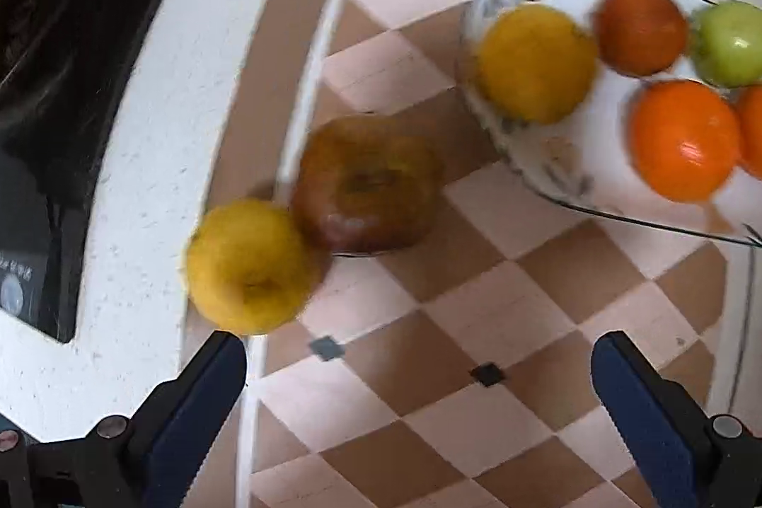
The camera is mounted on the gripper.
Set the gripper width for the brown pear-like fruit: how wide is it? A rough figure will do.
60mm

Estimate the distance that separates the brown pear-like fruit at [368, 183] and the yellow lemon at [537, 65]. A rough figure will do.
87mm

